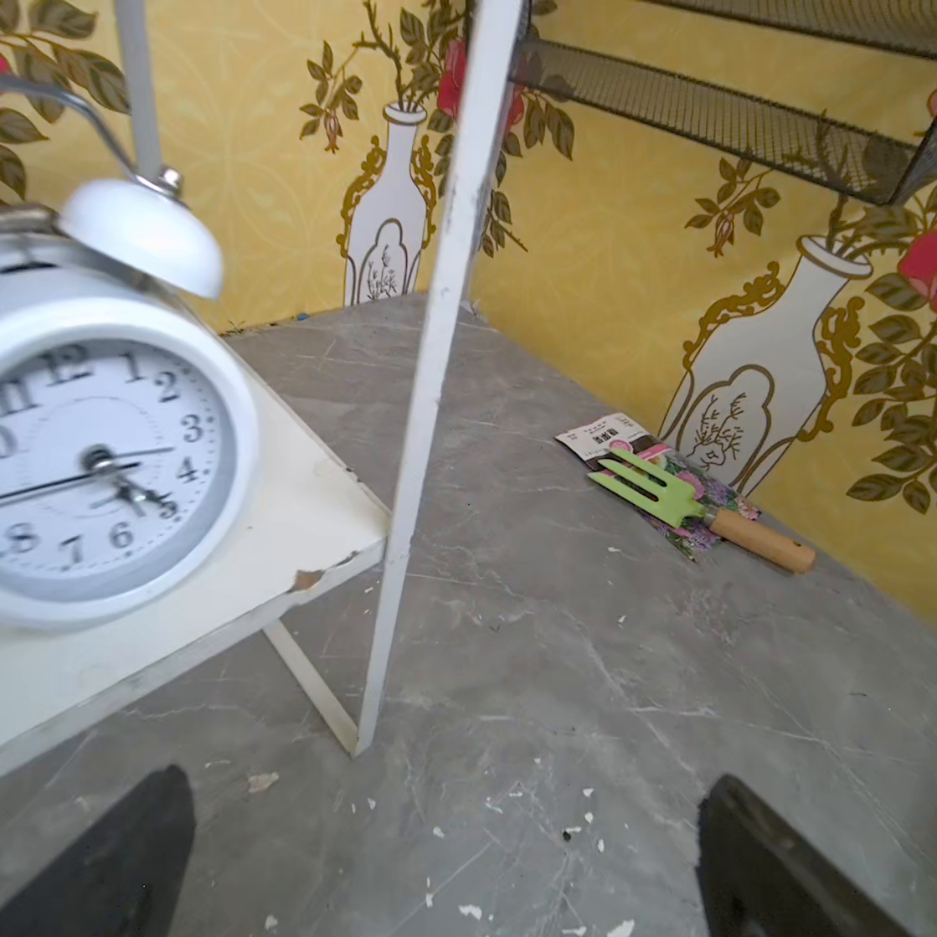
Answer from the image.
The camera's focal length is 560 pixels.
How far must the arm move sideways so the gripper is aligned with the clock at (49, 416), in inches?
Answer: 3.5 in to the left
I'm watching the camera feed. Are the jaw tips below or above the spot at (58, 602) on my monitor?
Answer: below
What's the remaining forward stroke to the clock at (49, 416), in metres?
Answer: 0.060 m
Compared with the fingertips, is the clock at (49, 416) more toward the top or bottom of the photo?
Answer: top
